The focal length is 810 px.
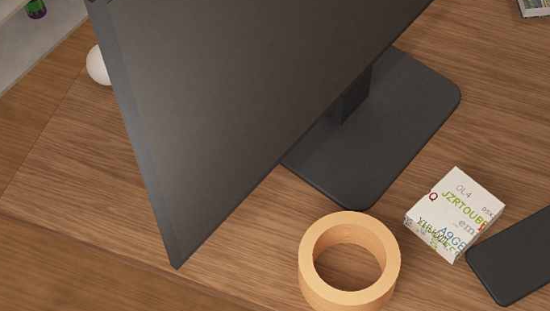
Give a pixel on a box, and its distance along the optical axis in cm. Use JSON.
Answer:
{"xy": [453, 214], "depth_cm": 87.0}

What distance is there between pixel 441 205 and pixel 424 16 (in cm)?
29.1

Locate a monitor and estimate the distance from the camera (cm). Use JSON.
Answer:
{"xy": [264, 86], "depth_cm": 69.1}

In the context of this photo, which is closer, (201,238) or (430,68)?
(201,238)

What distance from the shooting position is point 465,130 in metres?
0.96

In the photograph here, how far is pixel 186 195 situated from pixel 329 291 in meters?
0.20

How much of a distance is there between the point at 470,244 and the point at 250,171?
0.878 ft

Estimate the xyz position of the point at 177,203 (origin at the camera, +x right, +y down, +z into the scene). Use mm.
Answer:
(-82, 40, 683)

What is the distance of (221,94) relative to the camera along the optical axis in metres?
0.63

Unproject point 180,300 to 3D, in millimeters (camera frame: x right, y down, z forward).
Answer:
(-208, 318, 1781)

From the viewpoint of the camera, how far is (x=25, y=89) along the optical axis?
6.836 feet

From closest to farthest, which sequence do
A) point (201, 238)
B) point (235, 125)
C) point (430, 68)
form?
point (235, 125)
point (201, 238)
point (430, 68)

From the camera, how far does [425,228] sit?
0.86 m

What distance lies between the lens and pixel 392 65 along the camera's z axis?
995 millimetres

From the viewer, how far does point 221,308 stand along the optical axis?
1.77 metres

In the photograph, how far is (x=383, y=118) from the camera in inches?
37.64

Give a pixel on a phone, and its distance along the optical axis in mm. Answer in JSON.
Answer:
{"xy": [537, 250], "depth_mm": 866}

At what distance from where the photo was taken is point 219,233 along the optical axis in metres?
0.89

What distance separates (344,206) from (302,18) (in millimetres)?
286

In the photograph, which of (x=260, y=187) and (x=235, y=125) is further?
(x=260, y=187)
